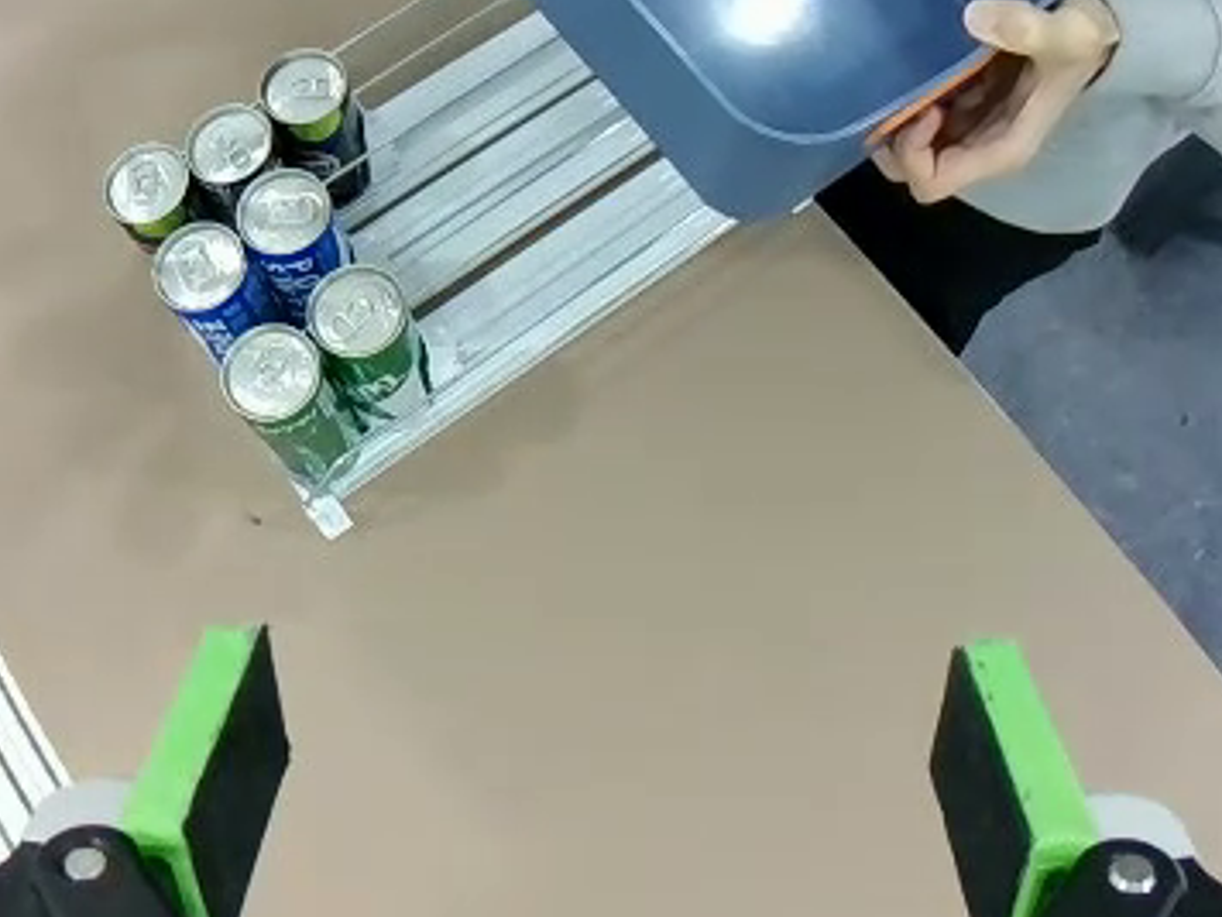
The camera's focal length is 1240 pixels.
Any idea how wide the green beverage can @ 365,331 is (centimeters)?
4.9
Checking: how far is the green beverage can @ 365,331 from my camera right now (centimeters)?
62.1
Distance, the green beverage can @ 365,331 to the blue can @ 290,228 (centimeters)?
7.3
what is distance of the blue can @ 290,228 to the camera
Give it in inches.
25.2
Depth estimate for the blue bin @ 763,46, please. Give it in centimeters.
58.3
